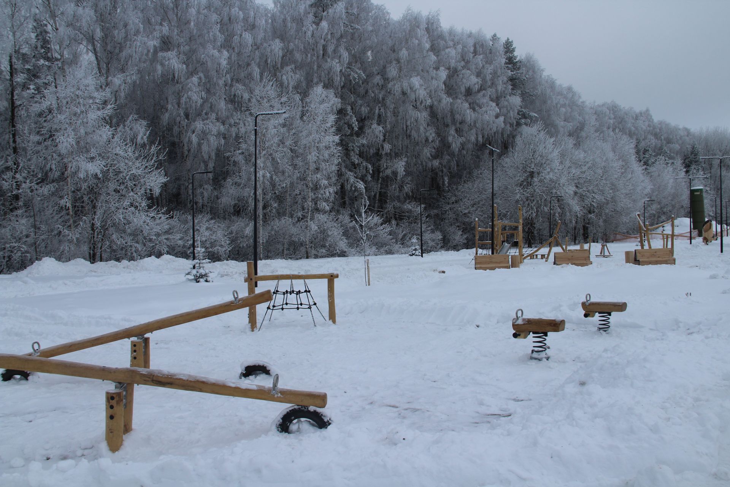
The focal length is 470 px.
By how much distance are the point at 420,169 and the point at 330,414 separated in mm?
35521

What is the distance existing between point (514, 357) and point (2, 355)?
5.57 metres

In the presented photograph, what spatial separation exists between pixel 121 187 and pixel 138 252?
11.5 ft

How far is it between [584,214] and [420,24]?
22.1 m

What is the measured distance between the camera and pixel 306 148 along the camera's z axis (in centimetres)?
2958

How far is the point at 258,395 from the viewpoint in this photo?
3.59 m

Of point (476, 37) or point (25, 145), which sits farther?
point (476, 37)

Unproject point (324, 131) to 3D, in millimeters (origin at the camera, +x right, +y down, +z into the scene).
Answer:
(-2575, -7211, 29969)

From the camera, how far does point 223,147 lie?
29.3 m

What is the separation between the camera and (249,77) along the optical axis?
30312mm

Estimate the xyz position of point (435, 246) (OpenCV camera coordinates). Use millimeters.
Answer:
(5650, 259, 37406)

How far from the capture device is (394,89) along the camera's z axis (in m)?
34.4

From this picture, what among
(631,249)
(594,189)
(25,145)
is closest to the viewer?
(25,145)

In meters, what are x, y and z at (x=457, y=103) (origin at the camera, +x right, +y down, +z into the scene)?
(7.41, -11.26, 37.53)

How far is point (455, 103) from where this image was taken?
37625mm

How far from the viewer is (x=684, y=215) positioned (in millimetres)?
68125

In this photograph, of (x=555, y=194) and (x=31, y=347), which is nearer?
(x=31, y=347)

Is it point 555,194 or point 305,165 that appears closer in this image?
point 305,165

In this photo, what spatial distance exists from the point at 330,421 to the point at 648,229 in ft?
74.4

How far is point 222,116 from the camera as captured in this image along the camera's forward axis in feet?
93.8

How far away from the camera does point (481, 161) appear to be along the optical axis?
4197 cm

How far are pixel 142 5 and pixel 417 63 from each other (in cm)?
1889

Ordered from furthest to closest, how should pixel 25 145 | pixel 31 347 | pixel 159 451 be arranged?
pixel 25 145 > pixel 31 347 > pixel 159 451
